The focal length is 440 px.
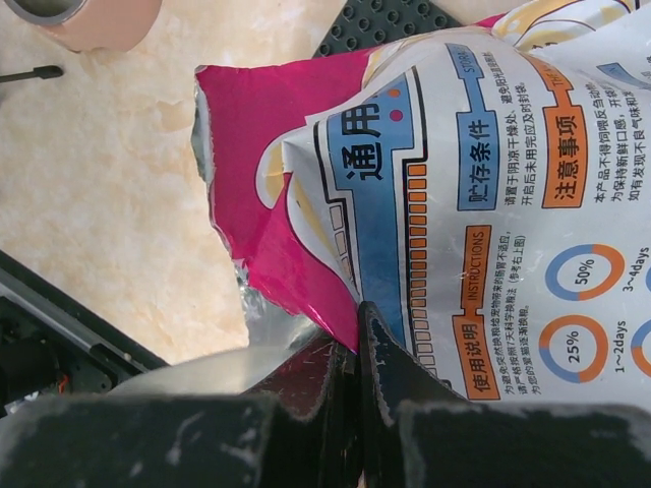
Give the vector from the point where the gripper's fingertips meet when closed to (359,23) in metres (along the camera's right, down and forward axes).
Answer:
(0.016, -0.189, 0.185)

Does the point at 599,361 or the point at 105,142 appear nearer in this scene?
the point at 599,361

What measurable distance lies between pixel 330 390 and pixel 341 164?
7.6cm

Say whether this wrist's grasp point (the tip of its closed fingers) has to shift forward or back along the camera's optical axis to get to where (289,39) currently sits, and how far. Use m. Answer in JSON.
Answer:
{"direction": "forward", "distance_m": 0.220}

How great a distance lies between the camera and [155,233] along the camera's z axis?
1.515 ft

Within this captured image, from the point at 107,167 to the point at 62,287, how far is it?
0.161 meters

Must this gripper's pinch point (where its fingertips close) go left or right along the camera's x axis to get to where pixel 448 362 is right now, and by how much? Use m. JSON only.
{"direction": "right", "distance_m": 0.034}

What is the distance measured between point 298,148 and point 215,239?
0.314m

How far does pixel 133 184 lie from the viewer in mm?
463

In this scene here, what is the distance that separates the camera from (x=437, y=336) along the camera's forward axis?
156mm

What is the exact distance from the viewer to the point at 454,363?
15.6 cm

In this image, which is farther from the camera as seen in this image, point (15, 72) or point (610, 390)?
point (15, 72)

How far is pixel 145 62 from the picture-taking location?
43.2cm

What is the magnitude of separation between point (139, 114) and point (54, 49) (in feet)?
0.415

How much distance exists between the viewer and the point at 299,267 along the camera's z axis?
11.3 centimetres

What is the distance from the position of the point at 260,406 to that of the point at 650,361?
0.167 meters

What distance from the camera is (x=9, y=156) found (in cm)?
53.1

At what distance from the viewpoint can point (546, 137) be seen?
129mm

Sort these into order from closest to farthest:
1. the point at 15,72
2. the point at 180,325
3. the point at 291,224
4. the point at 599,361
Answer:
the point at 291,224 → the point at 599,361 → the point at 180,325 → the point at 15,72

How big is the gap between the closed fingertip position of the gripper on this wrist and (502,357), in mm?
57

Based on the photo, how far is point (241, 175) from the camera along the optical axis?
0.138 metres

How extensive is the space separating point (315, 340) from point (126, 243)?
426 mm

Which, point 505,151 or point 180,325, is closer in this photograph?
point 505,151

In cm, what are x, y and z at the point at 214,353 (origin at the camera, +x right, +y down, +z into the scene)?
(-10.9, 10.9, 44.9)

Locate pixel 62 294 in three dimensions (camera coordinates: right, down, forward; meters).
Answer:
(-0.302, 0.058, 0.536)

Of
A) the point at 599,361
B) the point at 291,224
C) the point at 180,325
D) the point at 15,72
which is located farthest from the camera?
the point at 15,72

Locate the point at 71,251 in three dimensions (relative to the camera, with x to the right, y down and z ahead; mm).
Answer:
(-281, 9, 516)
